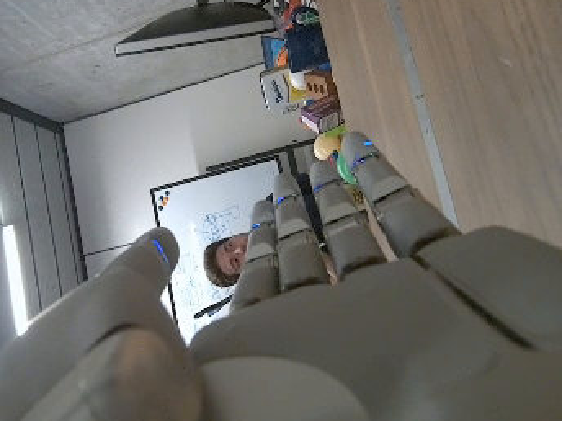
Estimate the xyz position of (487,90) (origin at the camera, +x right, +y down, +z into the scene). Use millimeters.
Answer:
(107, -59, 210)

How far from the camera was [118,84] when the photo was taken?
6.566 feet

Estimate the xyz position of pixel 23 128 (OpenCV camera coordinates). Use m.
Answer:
(-1.514, -0.446, 1.901)

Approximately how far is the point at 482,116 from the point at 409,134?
0.112 meters

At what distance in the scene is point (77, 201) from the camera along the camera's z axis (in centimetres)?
225.3

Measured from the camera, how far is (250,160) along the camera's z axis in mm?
2047

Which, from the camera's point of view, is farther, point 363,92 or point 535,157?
point 363,92

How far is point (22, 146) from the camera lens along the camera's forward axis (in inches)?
72.98

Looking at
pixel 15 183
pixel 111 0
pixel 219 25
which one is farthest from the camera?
pixel 15 183

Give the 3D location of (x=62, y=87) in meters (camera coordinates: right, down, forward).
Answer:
(-1.235, -0.642, 1.854)

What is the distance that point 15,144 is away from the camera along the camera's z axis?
180.9 cm

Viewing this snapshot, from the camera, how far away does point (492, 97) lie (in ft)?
0.681

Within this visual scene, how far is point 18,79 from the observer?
1.655 metres

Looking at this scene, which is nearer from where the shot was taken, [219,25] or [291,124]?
[219,25]

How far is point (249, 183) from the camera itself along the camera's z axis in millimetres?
2007

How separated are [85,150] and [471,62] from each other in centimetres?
250.4

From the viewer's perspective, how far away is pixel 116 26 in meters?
1.518

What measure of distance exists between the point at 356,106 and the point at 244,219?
1.559m

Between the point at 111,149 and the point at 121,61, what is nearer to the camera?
the point at 121,61

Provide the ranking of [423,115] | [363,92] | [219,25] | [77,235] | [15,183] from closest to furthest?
[423,115] < [363,92] < [219,25] < [15,183] < [77,235]

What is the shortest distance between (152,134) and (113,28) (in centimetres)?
82.3

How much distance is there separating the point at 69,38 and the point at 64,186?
1014mm

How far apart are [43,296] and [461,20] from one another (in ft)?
7.235
